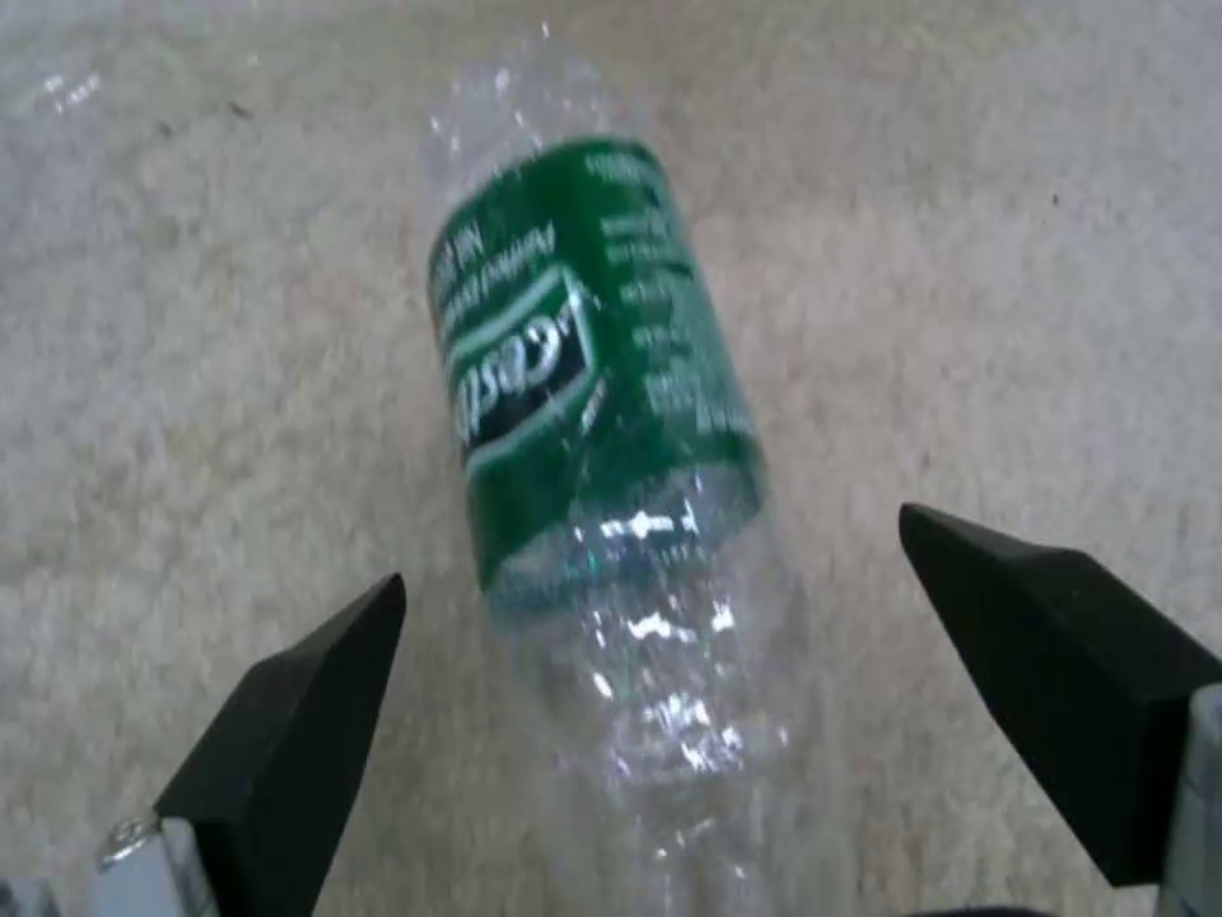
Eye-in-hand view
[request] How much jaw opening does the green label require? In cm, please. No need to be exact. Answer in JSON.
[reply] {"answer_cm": 5}
